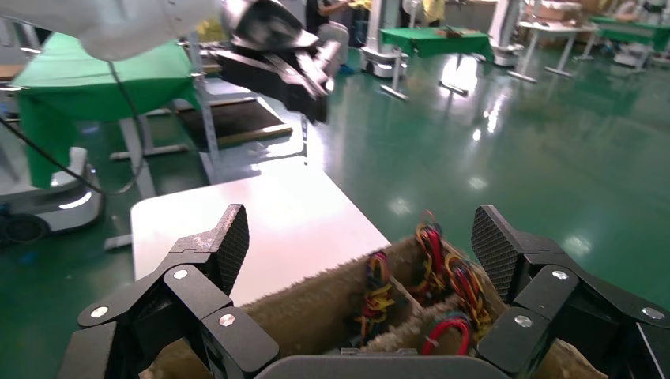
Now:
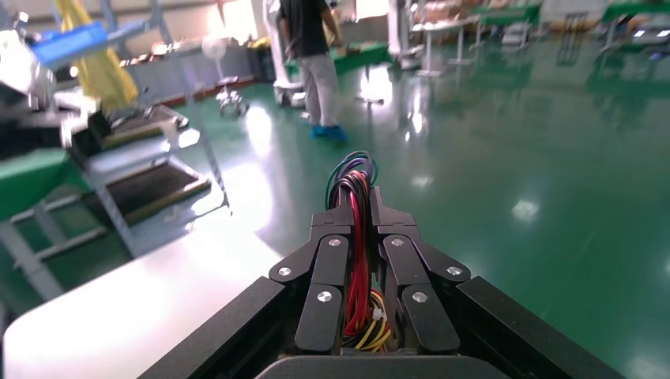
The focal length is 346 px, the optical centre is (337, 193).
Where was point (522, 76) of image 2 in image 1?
[624, 103]
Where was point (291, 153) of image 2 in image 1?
[363, 121]
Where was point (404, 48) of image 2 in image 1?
[504, 43]
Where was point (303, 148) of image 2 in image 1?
[377, 119]
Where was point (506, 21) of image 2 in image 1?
[627, 39]
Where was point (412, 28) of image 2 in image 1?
[519, 22]
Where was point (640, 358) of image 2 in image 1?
out of view
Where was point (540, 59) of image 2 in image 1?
[652, 90]
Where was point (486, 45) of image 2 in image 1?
[594, 60]
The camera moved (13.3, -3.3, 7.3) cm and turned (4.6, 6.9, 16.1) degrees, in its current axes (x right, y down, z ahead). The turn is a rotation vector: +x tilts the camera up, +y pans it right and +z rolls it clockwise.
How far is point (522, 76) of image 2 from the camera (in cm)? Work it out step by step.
Match in image 1: (624, 103)
Lens distortion: small
Corrected for the turn = (624, 103) rotated by (-4.6, -6.9, -16.1) degrees = (527, 75)
Parallax in x = 527 − 522 = 5 px, too small to triangulate
Depth by eye ≈ 486.8 cm
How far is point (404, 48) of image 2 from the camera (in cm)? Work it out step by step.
Match in image 1: (504, 43)
Lens distortion: small
Corrected for the turn = (504, 43) rotated by (-4.6, -6.9, -16.1) degrees = (411, 49)
Parallax in x = 411 − 404 = 7 px, too small to triangulate
Depth by eye ≈ 617.8 cm
